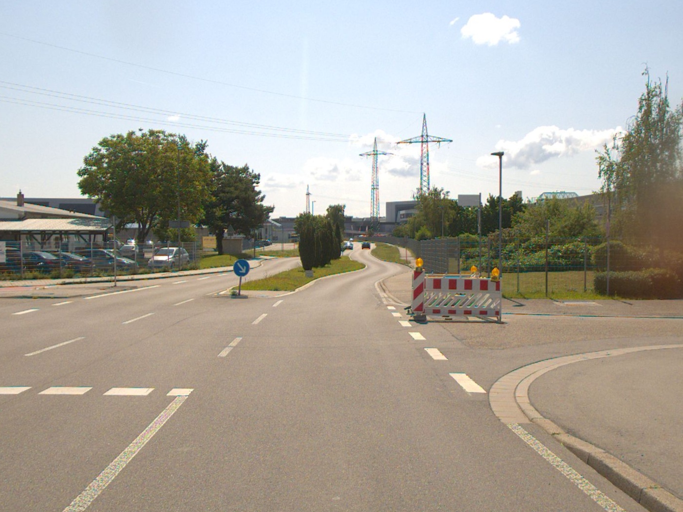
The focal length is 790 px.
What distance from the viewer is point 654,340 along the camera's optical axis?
15.6 meters

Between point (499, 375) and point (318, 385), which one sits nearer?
point (318, 385)

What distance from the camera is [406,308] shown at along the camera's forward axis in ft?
77.2

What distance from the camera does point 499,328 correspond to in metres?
17.7

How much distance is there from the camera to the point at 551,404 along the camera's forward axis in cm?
852

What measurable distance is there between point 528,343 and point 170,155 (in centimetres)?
5474

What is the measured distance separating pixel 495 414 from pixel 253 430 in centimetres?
250

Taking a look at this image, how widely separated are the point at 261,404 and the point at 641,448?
3924 millimetres

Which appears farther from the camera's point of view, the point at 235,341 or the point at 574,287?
the point at 574,287

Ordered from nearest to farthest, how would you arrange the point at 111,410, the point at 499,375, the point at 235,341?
the point at 111,410
the point at 499,375
the point at 235,341

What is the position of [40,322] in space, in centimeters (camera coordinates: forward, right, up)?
(1829, -698, -147)

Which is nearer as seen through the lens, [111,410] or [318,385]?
[111,410]

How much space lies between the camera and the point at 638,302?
81.8 feet

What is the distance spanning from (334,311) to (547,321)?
5894 millimetres

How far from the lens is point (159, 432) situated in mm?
7003

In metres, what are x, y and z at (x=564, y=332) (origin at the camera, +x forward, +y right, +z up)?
(16.93, 4.76, -1.56)

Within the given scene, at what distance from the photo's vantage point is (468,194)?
1196 inches

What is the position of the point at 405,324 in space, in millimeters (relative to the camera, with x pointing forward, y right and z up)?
(18652, 1518, -1537)

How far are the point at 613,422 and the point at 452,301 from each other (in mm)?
17231

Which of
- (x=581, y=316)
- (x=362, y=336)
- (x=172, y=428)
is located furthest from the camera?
(x=581, y=316)

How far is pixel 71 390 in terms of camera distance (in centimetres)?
909

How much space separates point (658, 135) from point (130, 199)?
147ft

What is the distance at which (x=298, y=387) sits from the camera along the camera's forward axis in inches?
374
